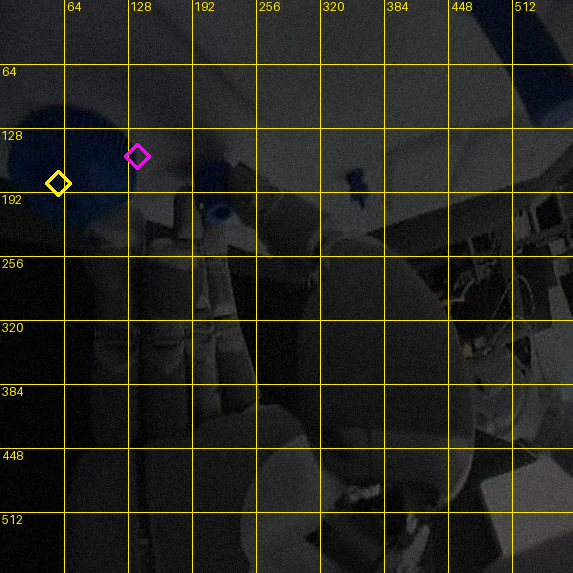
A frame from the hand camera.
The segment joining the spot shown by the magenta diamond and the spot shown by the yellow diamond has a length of 0.042 metres.
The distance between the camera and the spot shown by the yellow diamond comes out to 0.059 metres.
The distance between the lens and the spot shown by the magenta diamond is 0.093 metres.
